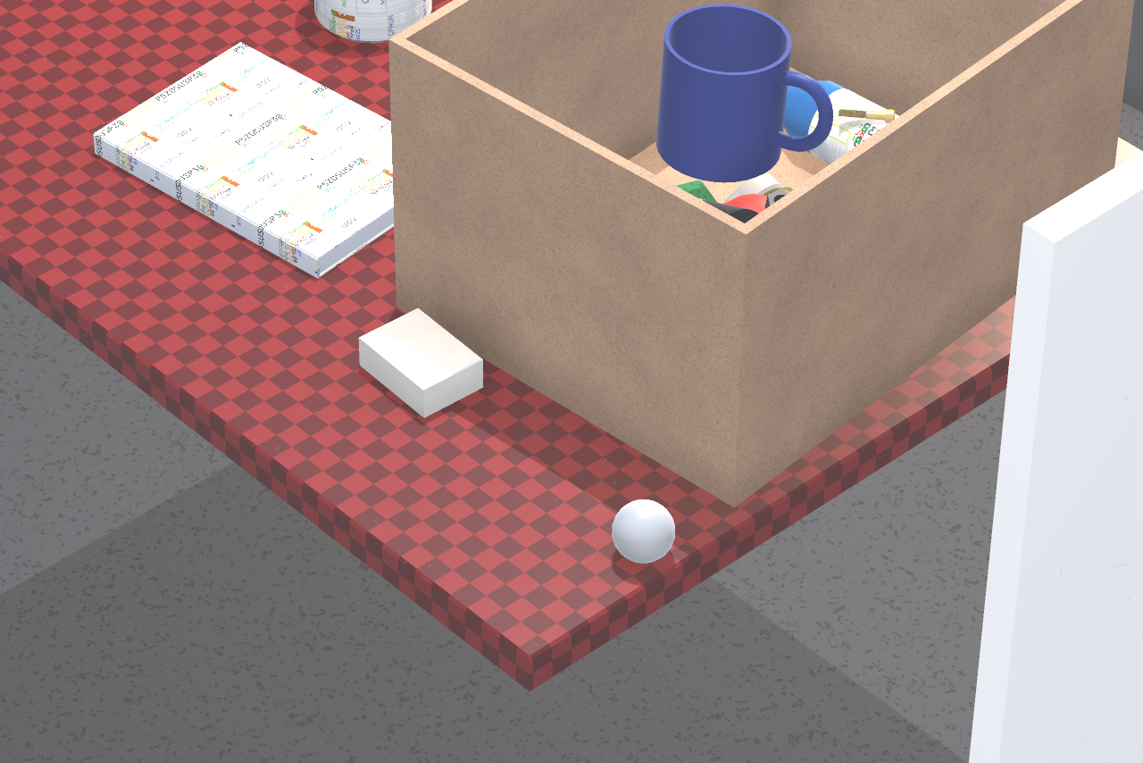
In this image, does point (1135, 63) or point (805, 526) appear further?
point (1135, 63)

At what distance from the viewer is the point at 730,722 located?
11.033ft

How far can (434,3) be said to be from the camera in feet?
9.610

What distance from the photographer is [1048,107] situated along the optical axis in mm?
2580

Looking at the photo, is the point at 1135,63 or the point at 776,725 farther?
the point at 1135,63

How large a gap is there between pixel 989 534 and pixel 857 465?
102.1 cm

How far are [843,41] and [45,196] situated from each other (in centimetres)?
57.8

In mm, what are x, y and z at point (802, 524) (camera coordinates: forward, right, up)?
(3557, 209, -130)

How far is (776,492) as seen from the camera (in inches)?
98.79

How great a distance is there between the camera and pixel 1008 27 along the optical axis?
2.688 metres

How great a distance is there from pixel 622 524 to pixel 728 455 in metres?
0.088

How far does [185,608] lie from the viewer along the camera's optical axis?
3467 millimetres

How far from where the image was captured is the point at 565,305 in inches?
99.12

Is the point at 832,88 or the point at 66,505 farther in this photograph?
the point at 66,505

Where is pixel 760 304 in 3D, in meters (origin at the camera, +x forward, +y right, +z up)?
(2.407, 0.116, 0.047)

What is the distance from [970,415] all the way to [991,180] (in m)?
1.126

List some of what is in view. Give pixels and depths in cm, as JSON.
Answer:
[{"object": "ball", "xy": [643, 531], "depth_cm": 243.1}, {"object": "box", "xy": [421, 363], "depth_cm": 256.7}]

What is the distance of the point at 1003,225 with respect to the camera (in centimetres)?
260.6
